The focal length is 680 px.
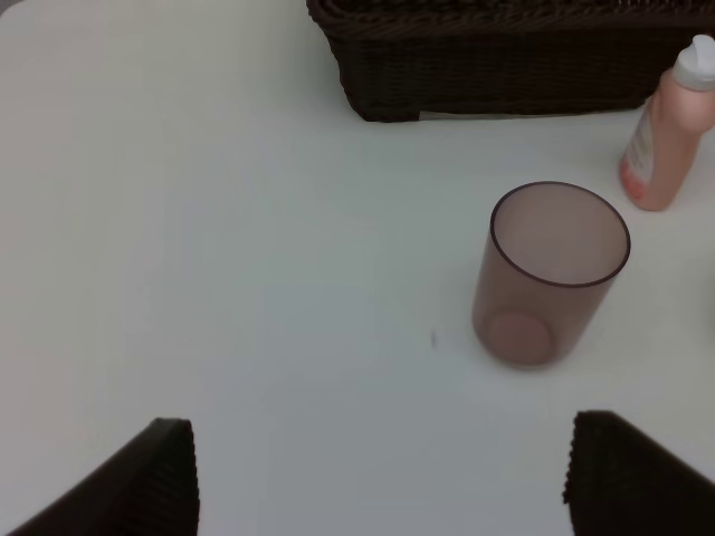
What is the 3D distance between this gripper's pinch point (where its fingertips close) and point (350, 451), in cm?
25.9

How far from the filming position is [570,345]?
1.262ft

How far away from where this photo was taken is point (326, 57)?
22.65 inches

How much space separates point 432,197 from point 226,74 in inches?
8.26

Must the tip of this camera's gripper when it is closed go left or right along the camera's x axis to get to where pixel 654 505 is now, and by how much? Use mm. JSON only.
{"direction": "right", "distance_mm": 36}

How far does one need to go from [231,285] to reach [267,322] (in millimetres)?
38

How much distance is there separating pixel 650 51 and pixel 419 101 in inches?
6.48

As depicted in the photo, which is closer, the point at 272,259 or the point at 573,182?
the point at 272,259

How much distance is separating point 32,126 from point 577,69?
407 millimetres

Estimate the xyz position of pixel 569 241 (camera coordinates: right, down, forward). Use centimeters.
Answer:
(11.2, -1.7, 37.1)

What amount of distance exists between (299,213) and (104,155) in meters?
0.16

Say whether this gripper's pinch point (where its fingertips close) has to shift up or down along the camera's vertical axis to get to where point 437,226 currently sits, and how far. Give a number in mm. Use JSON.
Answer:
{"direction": "up", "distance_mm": 63}

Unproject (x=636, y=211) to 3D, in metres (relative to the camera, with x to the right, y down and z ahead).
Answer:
(0.191, -0.043, 0.479)

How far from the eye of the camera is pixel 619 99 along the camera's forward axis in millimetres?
526

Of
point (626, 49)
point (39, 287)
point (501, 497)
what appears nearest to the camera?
point (501, 497)

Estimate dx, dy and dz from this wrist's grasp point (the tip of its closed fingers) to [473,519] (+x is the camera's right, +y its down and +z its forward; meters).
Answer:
(0.053, 0.098, 0.229)

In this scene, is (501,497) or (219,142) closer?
(501,497)

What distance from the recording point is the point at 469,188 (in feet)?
1.61

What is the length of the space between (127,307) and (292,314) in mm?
103

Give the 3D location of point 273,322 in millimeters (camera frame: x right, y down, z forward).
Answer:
(-56, 31, 422)

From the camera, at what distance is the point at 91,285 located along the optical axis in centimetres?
43.6

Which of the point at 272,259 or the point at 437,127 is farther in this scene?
the point at 437,127

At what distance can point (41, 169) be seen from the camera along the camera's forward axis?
0.49 meters

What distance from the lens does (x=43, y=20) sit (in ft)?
1.97

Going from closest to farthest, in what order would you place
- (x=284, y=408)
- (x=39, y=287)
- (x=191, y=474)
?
(x=191, y=474) < (x=284, y=408) < (x=39, y=287)

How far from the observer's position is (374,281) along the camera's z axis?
1.448 feet

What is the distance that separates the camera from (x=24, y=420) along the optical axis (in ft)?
1.25
